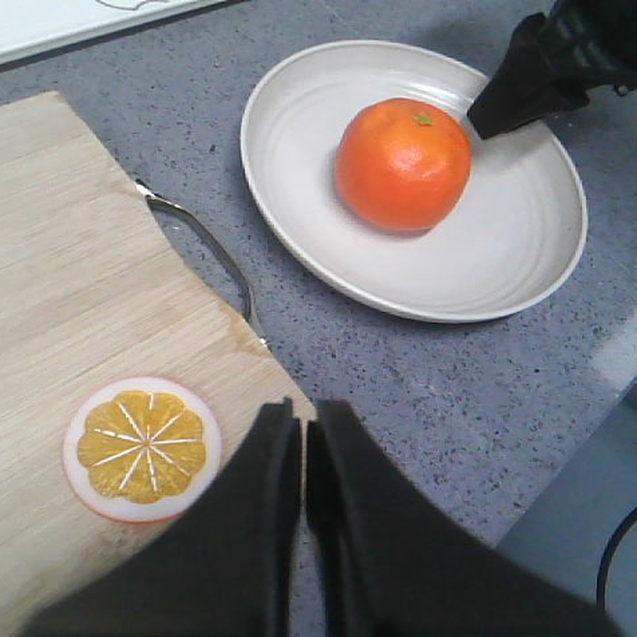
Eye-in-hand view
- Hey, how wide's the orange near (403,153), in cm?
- approximately 6.8 cm
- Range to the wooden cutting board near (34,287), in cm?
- approximately 28.1 cm
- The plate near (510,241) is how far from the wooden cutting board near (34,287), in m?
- approximately 0.258 m
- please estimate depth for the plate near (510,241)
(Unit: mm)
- approximately 383 mm
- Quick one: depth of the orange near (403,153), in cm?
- approximately 32.3 cm
